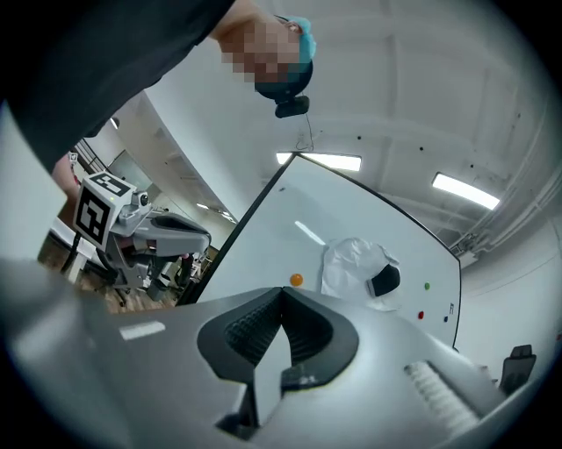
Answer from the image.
Operator: From where this photo was taken, how far away is the spot at pixel x=262, y=284?
Robot: Its depth is about 30.0 cm.
Operator: Which is farther away in this picture, the spot at pixel x=307, y=178 or the spot at pixel x=291, y=285?
Robot: The spot at pixel x=307, y=178 lies farther out.
Operator: Please report how much more distance separates the camera from the spot at pixel x=363, y=139 than from the spot at pixel x=284, y=175.
Robot: Roughly 139.3 cm.
Operator: How far is the spot at pixel x=216, y=191 from where the picture was taken?
Robot: 276.1 cm from the camera.
Operator: What depth would a depth sensor at the camera report for the spot at pixel x=227, y=159?
Robot: I'd say 265.5 cm.
Operator: How far apart are the spot at pixel x=291, y=285 and the spot at pixel x=284, y=175 in real space, point to point?
Robot: My estimate is 35.7 cm.
